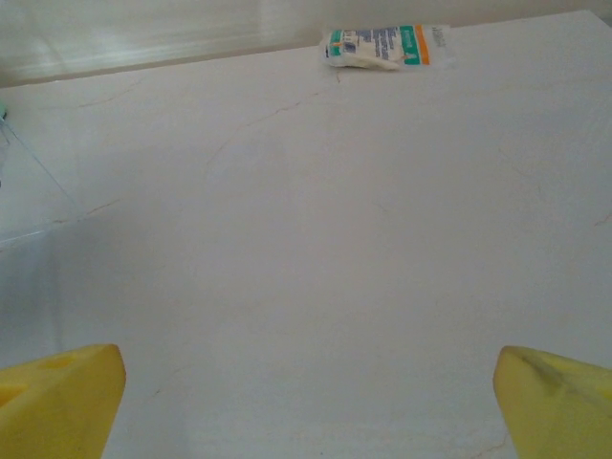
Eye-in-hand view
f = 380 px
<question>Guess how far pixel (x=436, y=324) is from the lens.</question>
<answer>The depth is 17.6 cm.</answer>
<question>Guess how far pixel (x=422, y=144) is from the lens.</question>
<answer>The depth is 26.3 cm.</answer>
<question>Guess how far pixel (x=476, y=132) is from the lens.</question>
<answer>The depth is 26.3 cm.</answer>
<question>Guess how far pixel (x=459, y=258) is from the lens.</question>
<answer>The depth is 19.8 cm.</answer>
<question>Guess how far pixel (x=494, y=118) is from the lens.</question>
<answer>The depth is 27.1 cm.</answer>
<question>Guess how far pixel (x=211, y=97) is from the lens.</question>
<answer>The depth is 34.9 cm.</answer>
